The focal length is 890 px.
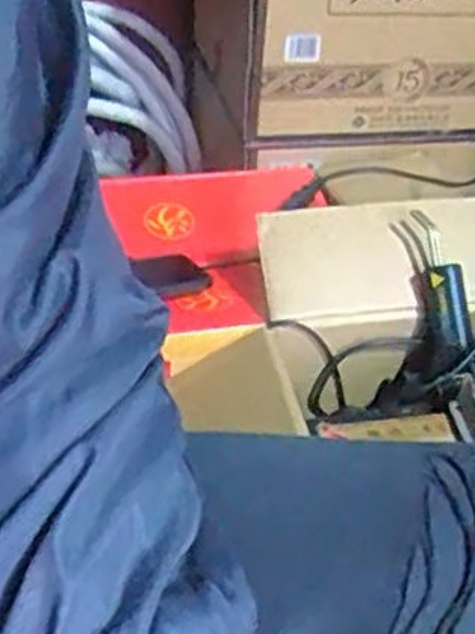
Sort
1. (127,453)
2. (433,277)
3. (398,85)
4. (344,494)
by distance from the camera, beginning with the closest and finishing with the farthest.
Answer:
1. (127,453)
2. (344,494)
3. (433,277)
4. (398,85)

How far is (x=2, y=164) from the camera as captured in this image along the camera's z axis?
28.0 cm

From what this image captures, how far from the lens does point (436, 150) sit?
3.361 feet

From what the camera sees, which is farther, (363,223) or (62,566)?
(363,223)

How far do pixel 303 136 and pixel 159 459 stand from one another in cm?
73.3

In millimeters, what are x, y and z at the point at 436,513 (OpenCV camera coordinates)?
(80, 79, 357)

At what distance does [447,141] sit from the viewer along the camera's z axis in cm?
102.6

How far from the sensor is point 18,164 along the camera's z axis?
286 mm

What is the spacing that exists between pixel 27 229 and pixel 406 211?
0.58m

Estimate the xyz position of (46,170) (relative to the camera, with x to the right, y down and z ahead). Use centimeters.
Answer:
(-6.3, -4.8, 29.6)

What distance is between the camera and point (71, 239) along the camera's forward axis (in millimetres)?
314

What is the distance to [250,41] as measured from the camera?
95.5 cm

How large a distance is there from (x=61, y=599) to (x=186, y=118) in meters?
1.00

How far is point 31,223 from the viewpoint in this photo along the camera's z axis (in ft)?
0.99

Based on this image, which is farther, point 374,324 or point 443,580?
point 374,324

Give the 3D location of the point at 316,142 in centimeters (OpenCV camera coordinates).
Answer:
(9.2, -20.1, 101.7)

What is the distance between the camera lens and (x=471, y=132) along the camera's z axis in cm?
102.2

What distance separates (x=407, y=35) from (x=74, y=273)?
2.483ft

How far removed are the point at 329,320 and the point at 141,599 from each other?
0.53 m

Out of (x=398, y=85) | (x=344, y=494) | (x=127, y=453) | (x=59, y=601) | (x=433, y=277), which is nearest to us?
(x=59, y=601)

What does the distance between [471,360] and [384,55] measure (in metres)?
0.39

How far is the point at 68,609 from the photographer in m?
0.29

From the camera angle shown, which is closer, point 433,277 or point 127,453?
point 127,453
